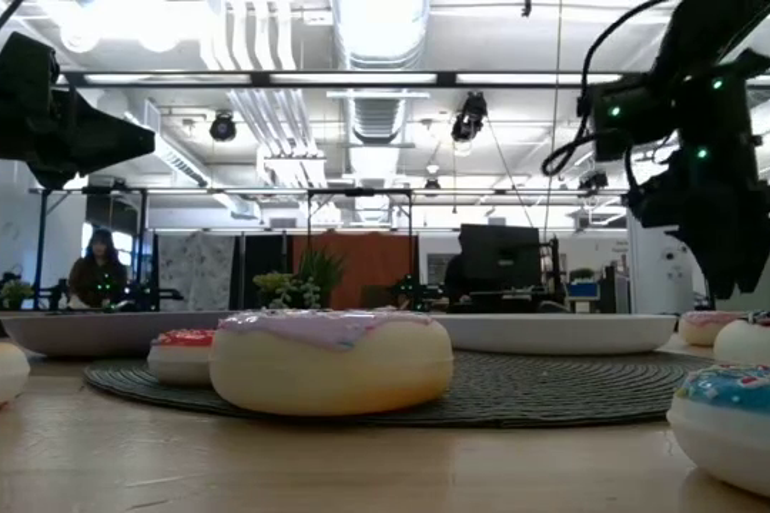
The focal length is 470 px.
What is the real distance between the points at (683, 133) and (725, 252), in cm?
11.8
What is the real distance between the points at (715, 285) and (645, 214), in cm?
9.8
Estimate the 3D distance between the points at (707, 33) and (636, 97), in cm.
7.3
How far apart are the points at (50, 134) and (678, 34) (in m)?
0.544
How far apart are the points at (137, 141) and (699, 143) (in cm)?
52.5
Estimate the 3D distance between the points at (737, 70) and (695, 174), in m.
0.094
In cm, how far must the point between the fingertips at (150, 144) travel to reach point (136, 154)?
1.8
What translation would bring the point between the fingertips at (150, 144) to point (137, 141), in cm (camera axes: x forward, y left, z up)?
-2.0, 0.3, -0.2
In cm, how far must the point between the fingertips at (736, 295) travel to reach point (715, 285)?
3.3
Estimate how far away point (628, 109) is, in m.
0.439
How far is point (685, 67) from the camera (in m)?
0.452
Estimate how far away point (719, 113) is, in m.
0.413
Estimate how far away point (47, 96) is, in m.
0.352
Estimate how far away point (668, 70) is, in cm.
43.2
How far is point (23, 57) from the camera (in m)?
0.349
